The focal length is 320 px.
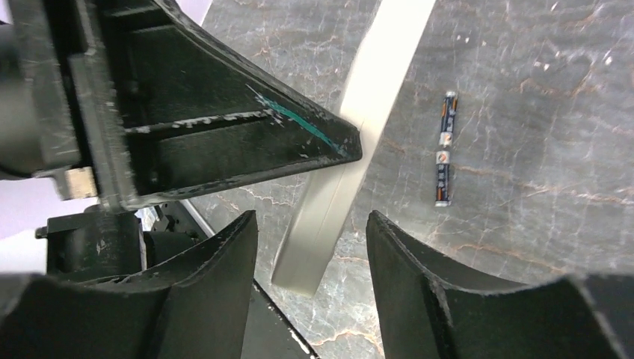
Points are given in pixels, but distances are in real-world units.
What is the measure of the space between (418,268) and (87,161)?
102 millimetres

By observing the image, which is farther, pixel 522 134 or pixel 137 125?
pixel 522 134

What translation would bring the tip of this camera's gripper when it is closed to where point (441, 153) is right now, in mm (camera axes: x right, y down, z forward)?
(96, -37, 92)

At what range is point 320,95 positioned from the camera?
33.1 centimetres

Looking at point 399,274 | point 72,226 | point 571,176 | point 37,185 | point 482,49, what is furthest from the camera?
point 37,185

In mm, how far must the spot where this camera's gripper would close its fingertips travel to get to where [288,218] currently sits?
183

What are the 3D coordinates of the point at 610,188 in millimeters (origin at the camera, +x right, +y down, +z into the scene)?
(174, 5, 189)

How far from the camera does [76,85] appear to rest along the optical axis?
0.094 meters

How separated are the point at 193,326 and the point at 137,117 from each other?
7.1 cm

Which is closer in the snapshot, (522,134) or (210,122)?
(210,122)

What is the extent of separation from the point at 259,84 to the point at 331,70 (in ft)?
0.752

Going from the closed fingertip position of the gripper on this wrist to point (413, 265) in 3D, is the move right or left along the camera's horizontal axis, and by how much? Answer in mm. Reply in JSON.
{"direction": "right", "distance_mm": 27}

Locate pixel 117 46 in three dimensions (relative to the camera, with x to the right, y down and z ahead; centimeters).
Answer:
(-6.3, -4.3, 10.2)

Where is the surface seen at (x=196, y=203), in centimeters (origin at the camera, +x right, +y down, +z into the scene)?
(-15.8, 3.0, 42.7)

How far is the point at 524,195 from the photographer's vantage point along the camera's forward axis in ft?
0.701

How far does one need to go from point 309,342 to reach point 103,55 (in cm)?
27.6

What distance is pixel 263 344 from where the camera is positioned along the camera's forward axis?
1.048 feet

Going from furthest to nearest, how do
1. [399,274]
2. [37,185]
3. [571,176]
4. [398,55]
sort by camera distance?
[37,185]
[571,176]
[398,55]
[399,274]

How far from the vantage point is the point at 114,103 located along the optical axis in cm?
9.6

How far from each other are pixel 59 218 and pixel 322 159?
0.957 feet

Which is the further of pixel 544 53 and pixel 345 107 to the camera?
pixel 544 53

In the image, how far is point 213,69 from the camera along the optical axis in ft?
0.368

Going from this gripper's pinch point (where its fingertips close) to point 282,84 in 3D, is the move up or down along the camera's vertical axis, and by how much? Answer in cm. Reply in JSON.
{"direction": "up", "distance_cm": 5.2}

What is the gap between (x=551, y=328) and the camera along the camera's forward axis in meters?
0.038

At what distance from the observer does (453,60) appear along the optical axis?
256mm

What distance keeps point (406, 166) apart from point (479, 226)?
0.072 m

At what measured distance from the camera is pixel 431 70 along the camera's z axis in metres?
0.265
